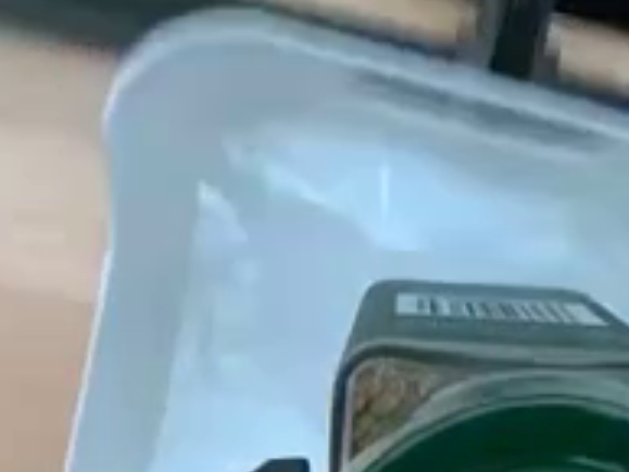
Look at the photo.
(1) Which of these is closer to the viewer: the surface at [457, 457] or the surface at [493, 86]? Tell me briefly.
Solution: Going with the surface at [457, 457].
(2) Is the surface at [542, 196] nearer than 60 centimeters to the camera or not?
Solution: Yep
(3) quick q: the surface at [402, 37] under 51 centimeters from the cam?
Solution: Yep
(4) dist the surface at [223, 96] to the surface at [148, 8]? Answer in centimeters. Tell me briefly.
Solution: Around 6.1 centimeters.
(5) Checking: how far is the surface at [510, 21] from my camera right now? Answer in centimeters. Tell me briefly.
Solution: 24.9 centimeters, roughly.
(6) dist the surface at [402, 37] to the surface at [493, 86]? Answer in centimeters. Tell me briefly.
Solution: 6.5 centimeters or so.
(7) For this image, is the surface at [223, 96] less than 9 centimeters away from the camera?
Solution: Nope
